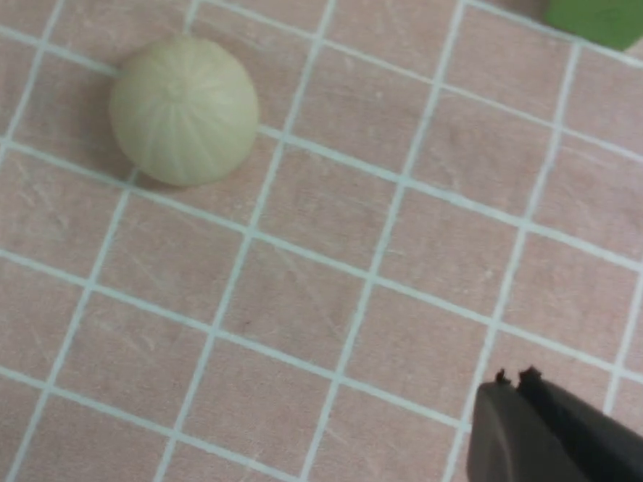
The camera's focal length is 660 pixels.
> Is the bun more than 3 inches in width?
No.
> What's the camera's distance to the bun (inches)? Tell me briefly.
Close to 8.6 inches.
